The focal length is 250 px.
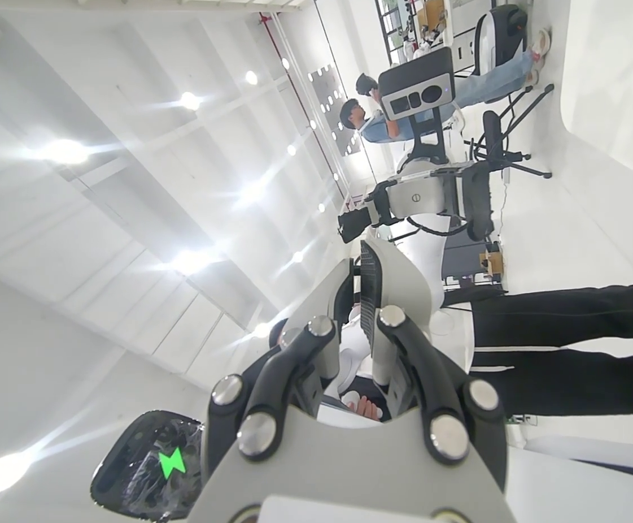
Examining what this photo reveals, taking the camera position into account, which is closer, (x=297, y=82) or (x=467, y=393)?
(x=467, y=393)

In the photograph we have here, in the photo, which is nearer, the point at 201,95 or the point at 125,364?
the point at 125,364

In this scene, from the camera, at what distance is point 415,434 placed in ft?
0.19

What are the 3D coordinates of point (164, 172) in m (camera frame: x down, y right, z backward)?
(-1.454, -2.408, -4.508)

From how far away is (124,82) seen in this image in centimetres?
428.6

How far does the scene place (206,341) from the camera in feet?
16.18

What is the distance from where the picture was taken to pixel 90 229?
396.5cm

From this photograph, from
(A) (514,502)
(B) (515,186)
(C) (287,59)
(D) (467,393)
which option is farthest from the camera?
(C) (287,59)

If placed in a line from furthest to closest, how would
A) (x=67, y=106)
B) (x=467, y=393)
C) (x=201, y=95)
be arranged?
(x=201, y=95) > (x=67, y=106) > (x=467, y=393)

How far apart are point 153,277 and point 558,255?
17.296ft

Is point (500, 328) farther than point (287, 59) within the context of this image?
No

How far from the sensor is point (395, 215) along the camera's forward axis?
0.843ft

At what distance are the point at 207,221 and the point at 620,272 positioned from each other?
5305 millimetres

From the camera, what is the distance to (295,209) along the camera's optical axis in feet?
21.55

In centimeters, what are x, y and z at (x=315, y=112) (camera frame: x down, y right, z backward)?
(-421.5, 2.9, -705.9)

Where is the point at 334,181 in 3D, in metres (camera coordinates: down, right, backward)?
(-2.517, 0.622, -7.871)

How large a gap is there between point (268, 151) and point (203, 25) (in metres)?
2.45

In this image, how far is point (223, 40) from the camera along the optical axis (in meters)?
5.54

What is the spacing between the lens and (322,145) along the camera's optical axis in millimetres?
7474

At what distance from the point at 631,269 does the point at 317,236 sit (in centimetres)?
630.7

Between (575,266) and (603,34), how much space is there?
214.8 centimetres

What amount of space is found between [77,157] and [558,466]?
5.31 metres

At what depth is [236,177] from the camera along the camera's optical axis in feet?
17.82
